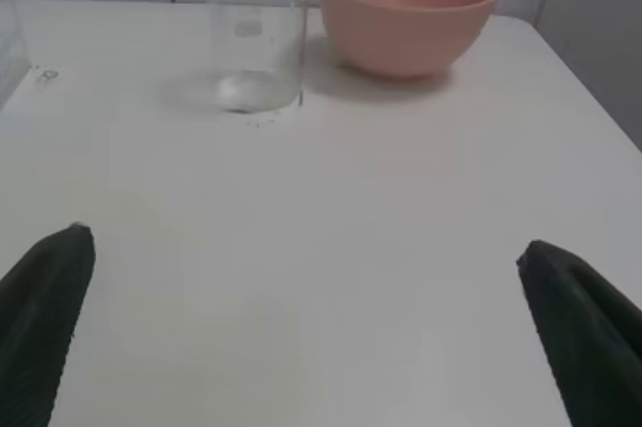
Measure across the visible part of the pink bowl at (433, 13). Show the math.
Real span: about 12.4 cm
Edges: (323, 16), (486, 16)
Span in the image = 486 - 323 = 163 px
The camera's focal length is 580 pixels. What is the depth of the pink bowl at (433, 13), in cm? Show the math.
Distance = focal length * real span / span in the image = 580 * 12.4 / 163 = 44.1 cm
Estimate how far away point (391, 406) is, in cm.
25.2
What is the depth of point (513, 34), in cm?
58.2
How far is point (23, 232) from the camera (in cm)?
33.5
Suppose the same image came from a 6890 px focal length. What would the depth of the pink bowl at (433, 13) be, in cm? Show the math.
Distance = focal length * real span / span in the image = 6890 * 12.4 / 163 = 524.1 cm
